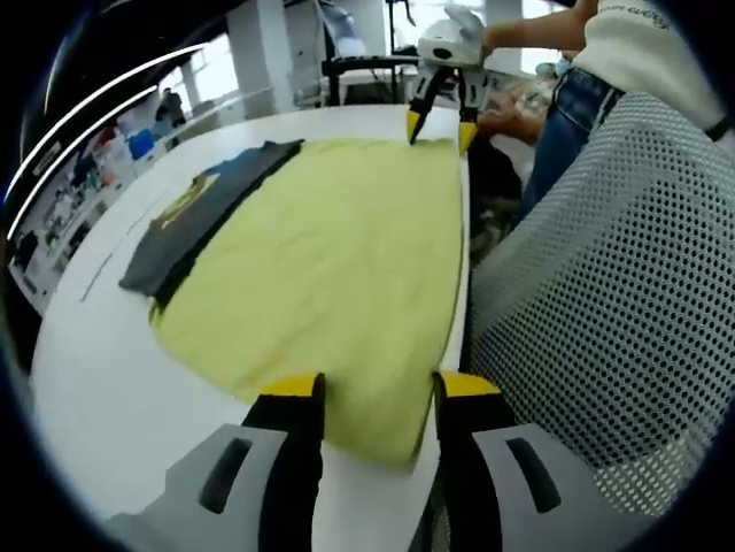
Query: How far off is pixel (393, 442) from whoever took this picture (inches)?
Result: 3.9
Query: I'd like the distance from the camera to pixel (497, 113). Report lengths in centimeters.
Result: 75.6
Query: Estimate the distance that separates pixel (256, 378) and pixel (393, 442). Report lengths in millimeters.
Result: 86
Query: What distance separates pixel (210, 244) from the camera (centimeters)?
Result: 20.6
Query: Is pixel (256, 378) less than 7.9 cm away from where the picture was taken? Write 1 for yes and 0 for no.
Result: 0
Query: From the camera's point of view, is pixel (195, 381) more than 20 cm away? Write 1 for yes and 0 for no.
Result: 0
